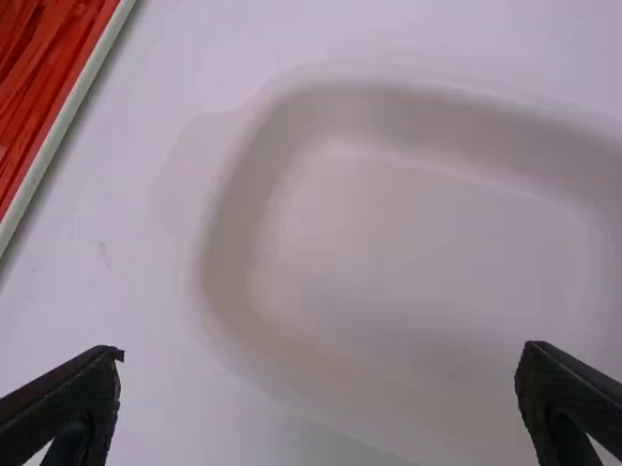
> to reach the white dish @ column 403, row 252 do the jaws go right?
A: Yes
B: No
A: Yes
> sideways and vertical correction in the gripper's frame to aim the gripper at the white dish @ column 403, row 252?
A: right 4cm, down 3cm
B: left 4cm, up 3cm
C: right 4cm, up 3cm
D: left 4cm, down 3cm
A: right 4cm, down 3cm
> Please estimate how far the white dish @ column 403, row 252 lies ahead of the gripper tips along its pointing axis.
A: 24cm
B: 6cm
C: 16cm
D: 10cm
D: 10cm
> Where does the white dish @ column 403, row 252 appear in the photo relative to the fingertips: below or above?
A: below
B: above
B: above
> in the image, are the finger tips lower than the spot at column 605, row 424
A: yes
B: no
B: no
